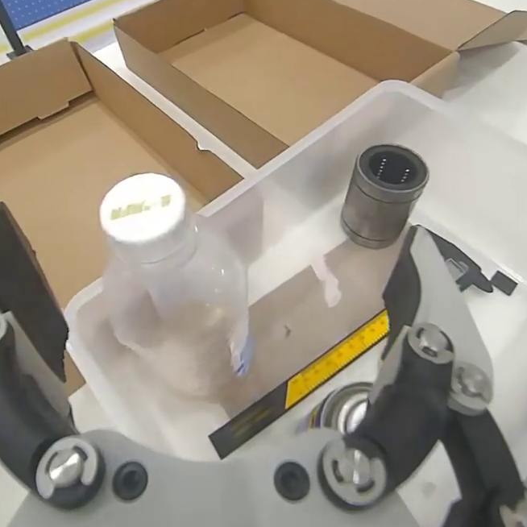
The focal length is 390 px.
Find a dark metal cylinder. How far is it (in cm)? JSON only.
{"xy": [367, 210], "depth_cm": 28.8}
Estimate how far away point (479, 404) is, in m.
0.077
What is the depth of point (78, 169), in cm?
39.9
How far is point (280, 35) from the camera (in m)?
0.526
